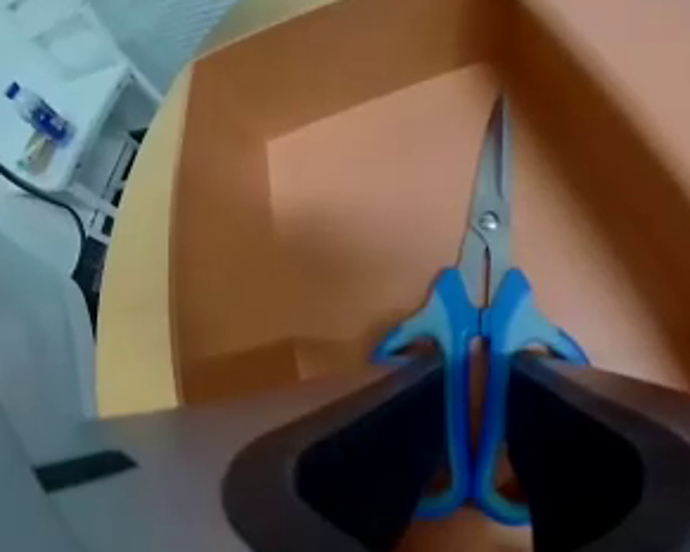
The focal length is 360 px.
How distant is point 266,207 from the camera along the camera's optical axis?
163 millimetres

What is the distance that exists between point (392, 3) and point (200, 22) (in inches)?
41.07

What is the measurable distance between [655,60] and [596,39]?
18 mm

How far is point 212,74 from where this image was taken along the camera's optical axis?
0.473 feet

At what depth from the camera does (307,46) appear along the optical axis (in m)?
0.14

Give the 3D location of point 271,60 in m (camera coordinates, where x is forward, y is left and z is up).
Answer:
(0.142, 0.037, 0.088)

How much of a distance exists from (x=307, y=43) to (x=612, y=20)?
11.9 cm

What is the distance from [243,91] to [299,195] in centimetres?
5.4

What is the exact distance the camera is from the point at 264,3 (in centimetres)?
24.0

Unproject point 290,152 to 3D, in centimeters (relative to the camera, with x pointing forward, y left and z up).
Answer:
(16.9, 2.8, 5.6)

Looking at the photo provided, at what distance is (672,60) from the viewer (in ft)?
0.18

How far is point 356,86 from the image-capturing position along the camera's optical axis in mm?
152

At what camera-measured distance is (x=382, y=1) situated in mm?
117

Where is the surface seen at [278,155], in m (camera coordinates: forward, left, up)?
(0.172, 0.034, 0.056)

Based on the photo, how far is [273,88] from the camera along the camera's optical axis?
6.09 inches

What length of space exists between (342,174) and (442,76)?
0.07 meters

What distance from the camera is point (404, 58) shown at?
139 mm

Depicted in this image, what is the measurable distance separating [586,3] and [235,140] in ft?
0.48
